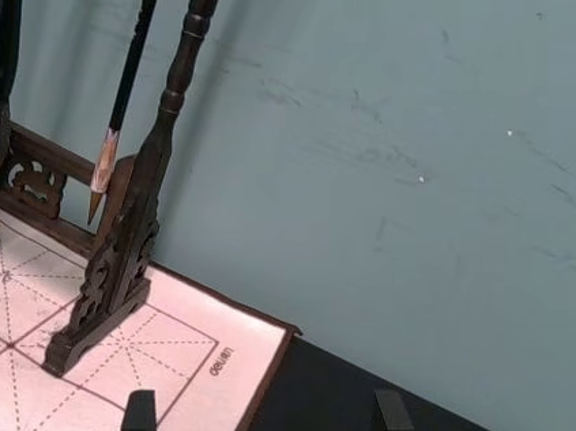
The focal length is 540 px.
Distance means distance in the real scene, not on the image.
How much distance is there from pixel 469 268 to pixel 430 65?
0.15m

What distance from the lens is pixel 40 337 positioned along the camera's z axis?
1.033ft

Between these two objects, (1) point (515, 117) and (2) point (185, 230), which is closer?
(1) point (515, 117)

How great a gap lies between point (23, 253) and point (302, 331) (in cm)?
22.7

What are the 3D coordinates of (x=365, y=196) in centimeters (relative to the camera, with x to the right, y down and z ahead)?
(5.6, -1.4, 40.1)

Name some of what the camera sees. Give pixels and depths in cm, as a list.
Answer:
- tall dark wooden brush rack (134, 238): 30.8 cm

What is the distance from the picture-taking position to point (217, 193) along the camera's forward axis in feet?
1.38

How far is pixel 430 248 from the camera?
40.2 cm

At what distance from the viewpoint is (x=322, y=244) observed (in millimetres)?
418

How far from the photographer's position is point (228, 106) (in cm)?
40.1

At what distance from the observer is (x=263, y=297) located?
0.44 metres

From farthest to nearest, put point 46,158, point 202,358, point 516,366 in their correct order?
point 516,366 > point 202,358 > point 46,158

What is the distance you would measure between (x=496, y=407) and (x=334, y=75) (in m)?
0.28

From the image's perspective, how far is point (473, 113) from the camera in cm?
37.0

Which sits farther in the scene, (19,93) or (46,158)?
(19,93)

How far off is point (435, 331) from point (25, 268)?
309 mm

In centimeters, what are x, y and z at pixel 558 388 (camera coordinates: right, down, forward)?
(20.1, 13.0, 41.2)

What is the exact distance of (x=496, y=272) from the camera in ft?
1.30
